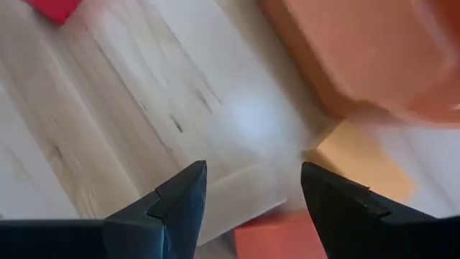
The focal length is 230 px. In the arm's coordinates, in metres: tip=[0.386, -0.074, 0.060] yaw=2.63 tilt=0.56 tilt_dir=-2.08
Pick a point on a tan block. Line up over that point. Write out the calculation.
Tan block: at (241, 188)
Spot straight below the gripper: (247, 172)
Error right in the picture ≈ -0.005 m
Error up in the picture ≈ -0.012 m
Picture right, in the arm's axes = (cos(yaw), sin(yaw)) = (cos(2.63), sin(2.63)) = (-0.872, 0.490)
Picture up, in the arm's axes = (-sin(yaw), cos(yaw)) = (-0.490, -0.872)
Move = error right × picture right + error up × picture up = -0.005 × (-0.872, 0.490) + (-0.012) × (-0.490, -0.872) = (0.010, 0.008) m
Target = tip + move = (0.386, -0.074) + (0.010, 0.008) = (0.396, -0.066) m
Length of the move = √(0.010² + 0.008²) = 0.013 m
Lined up before moving (within 0.02 m)? 0.013 < 0.02, so yes
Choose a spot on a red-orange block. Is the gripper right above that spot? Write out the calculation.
Red-orange block: at (280, 236)
Spot straight below the gripper: (247, 172)
Error right in the picture ≈ 0.018 m
Error up in the picture ≈ -0.039 m
Picture right, in the arm's axes = (cos(yaw), sin(yaw)) = (cos(2.63), sin(2.63)) = (-0.872, 0.490)
Picture up, in the arm's axes = (-sin(yaw), cos(yaw)) = (-0.490, -0.872)
Move = error right × picture right + error up × picture up = 0.018 × (-0.872, 0.490) + (-0.039) × (-0.490, -0.872) = (0.003, 0.043) m
Target = tip + move = (0.386, -0.074) + (0.003, 0.043) = (0.389, -0.031) m
Length of the move = √(0.003² + 0.043²) = 0.043 m
Lined up (within 0.02 m)? 0.043 ≥ 0.02, so no
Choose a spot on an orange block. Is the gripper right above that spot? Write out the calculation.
Orange block: at (360, 167)
Spot straight below the gripper: (247, 172)
Error right in the picture ≈ 0.067 m
Error up in the picture ≈ 0.002 m
Picture right, in the arm's axes = (cos(yaw), sin(yaw)) = (cos(2.63), sin(2.63)) = (-0.872, 0.490)
Picture up, in the arm's axes = (-sin(yaw), cos(yaw)) = (-0.490, -0.872)
Move = error right × picture right + error up × picture up = 0.067 × (-0.872, 0.490) + 0.002 × (-0.490, -0.872) = (-0.059, 0.031) m
Target = tip + move = (0.386, -0.074) + (-0.059, 0.031) = (0.327, -0.043) m
Length of the move = √((-0.059)² + 0.031²) = 0.067 m
Lined up (within 0.02 m)? 0.067 ≥ 0.02, so no
